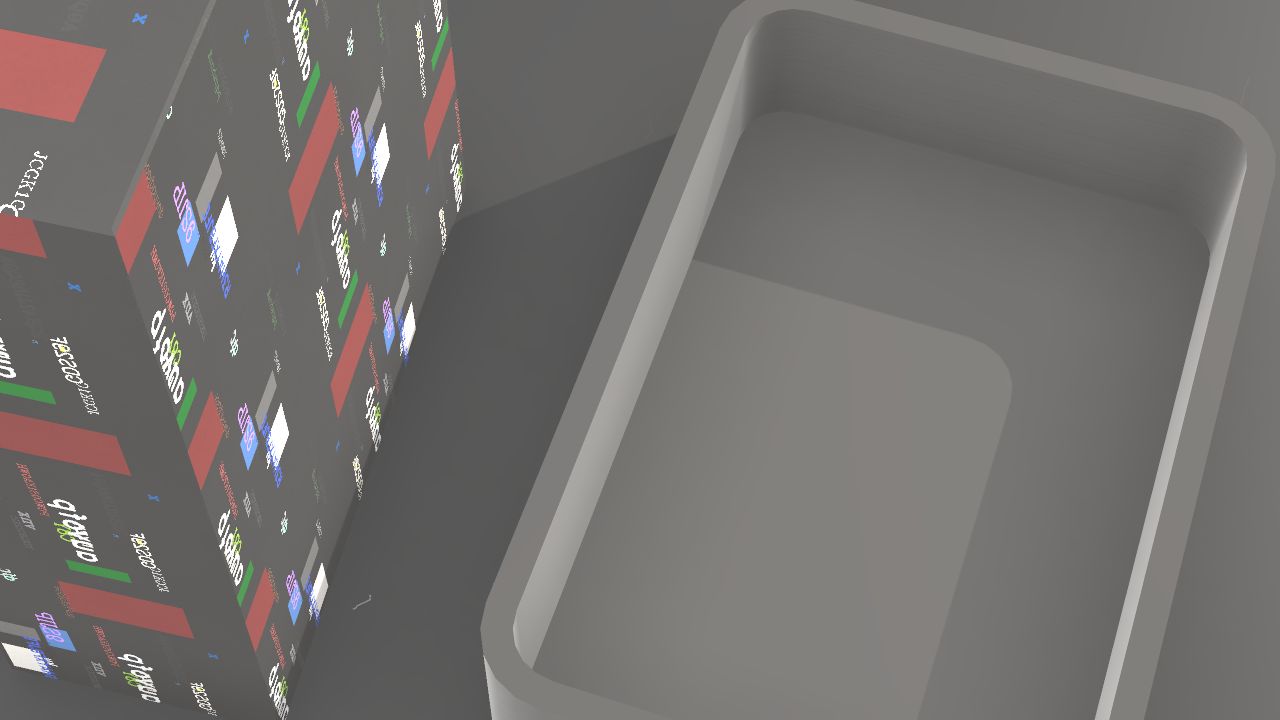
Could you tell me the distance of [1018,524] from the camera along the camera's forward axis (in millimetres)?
577

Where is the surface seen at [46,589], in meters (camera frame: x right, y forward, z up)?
(-0.129, 0.510, -0.050)

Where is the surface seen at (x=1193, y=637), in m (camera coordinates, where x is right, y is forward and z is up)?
(0.133, 0.565, -0.067)

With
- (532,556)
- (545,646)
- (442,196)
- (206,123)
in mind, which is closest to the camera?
(206,123)

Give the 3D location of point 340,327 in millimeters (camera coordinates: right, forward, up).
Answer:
(-68, 528, 7)

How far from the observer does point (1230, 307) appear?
558 mm

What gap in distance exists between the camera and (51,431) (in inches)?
17.38

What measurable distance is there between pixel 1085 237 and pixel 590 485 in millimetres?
155

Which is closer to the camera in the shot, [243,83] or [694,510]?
[243,83]

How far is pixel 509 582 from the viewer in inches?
20.50

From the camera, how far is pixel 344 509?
0.568 meters

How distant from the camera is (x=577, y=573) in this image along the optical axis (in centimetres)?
57.0

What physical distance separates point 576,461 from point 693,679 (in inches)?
2.44

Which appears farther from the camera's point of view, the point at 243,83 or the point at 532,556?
the point at 532,556

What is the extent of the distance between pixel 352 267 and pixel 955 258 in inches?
6.82

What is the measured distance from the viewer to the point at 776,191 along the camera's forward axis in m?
0.629

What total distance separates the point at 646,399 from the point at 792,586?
0.207 feet

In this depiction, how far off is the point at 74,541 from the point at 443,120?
158 mm

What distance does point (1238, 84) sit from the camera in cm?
65.2

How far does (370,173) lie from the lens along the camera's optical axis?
1.728 feet

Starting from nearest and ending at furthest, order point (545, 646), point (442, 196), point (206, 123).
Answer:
1. point (206, 123)
2. point (545, 646)
3. point (442, 196)

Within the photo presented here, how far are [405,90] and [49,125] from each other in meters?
0.166
